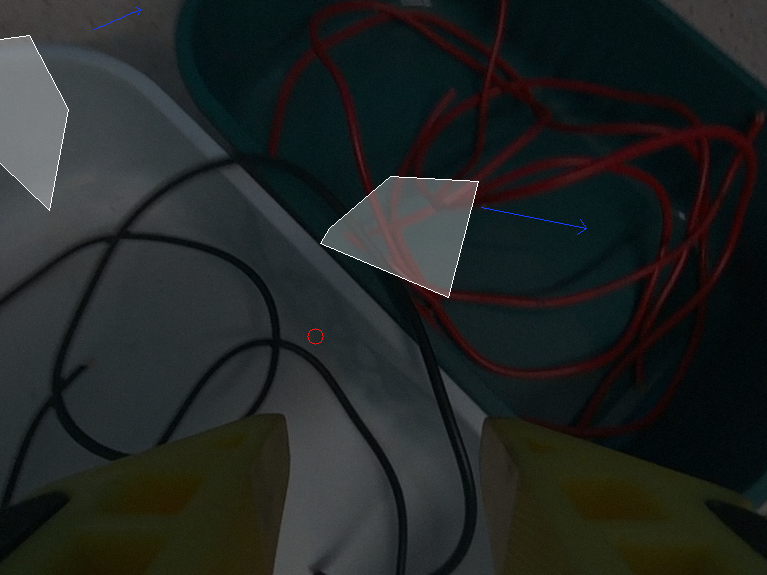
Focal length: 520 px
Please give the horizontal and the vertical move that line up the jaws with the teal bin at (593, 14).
87 mm to the right, then 63 mm up
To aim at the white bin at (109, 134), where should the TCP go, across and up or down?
103 mm to the left, then 24 mm up
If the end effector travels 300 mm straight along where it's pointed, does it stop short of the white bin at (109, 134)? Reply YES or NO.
NO
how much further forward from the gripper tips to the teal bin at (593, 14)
175 mm
